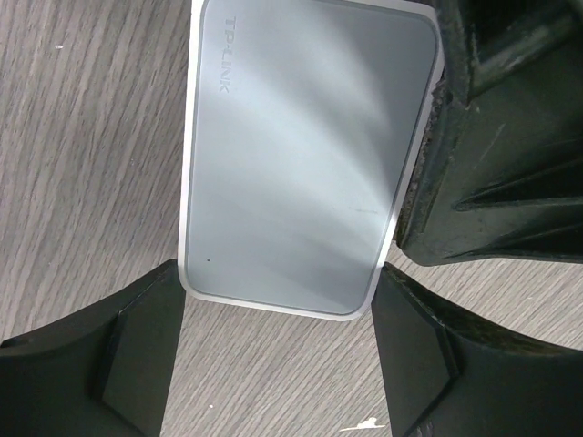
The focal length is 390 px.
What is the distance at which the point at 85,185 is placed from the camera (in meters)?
0.143

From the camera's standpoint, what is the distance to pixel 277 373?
0.620ft

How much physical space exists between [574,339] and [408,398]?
0.456 feet

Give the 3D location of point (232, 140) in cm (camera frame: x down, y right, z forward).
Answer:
(-2.3, -1.7, 11.6)

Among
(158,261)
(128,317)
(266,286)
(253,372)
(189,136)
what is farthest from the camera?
(253,372)

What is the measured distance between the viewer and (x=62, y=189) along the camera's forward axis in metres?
0.143

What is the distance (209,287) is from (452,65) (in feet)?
0.341

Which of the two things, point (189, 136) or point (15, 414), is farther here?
point (189, 136)

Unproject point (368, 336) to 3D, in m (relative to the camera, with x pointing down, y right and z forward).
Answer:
(0.054, 0.035, 0.182)

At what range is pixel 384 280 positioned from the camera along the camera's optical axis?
12.5 cm

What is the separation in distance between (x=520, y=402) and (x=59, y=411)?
0.236ft

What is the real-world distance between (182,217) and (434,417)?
0.090 meters

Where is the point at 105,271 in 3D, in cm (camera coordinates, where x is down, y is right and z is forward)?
(2.2, -7.7, 16.0)

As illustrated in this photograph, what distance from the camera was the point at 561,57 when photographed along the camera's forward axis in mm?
62

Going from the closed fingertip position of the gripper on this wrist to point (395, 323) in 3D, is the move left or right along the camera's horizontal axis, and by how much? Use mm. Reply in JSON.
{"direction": "right", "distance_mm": 36}

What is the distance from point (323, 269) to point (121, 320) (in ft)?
0.221

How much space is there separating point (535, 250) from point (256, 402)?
5.84 inches

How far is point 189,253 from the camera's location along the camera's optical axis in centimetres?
13.2

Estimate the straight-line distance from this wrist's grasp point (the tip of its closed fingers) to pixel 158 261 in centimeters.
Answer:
4.8

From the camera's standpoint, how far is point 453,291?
0.569 feet

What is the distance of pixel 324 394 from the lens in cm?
19.7

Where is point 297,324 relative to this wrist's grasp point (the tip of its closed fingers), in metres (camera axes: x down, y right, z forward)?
(0.029, 0.009, 0.027)

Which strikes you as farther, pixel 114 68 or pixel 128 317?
pixel 114 68

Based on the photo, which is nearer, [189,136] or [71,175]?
[189,136]

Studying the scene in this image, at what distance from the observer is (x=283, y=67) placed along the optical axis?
0.355 feet

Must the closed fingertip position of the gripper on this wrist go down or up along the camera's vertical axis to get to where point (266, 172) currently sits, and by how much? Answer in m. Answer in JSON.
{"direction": "up", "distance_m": 0.033}

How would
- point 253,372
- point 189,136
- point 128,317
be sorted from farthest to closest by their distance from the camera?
point 253,372
point 189,136
point 128,317
